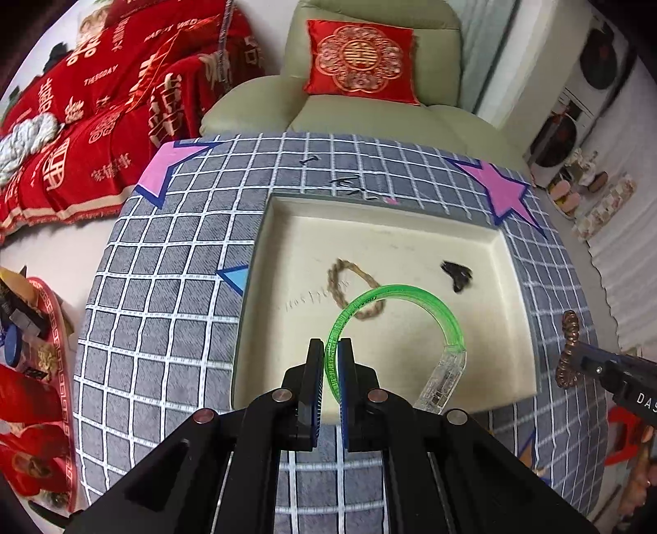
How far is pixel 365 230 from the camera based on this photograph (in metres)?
0.280

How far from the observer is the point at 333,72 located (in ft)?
2.168

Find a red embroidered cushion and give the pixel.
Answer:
[361, 62]

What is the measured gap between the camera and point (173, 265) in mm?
235

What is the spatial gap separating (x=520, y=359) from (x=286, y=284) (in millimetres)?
271

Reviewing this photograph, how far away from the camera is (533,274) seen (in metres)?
0.290

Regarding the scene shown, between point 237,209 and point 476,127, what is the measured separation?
2.745ft

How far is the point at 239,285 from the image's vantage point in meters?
0.235

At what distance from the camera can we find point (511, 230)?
32.7cm

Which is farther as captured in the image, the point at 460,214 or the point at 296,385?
the point at 460,214

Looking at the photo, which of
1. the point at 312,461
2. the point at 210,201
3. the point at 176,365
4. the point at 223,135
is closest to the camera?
the point at 312,461

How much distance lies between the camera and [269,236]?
0.825 ft

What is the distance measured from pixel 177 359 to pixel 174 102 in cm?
78.8

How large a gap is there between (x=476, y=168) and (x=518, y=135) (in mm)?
921

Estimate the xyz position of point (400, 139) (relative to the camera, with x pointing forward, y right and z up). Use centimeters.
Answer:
(57.5, 18.1, 37.2)

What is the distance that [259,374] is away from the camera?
19.5cm

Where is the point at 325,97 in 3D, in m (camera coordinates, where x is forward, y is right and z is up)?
(0.702, -0.019, 0.629)

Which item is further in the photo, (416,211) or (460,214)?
(460,214)
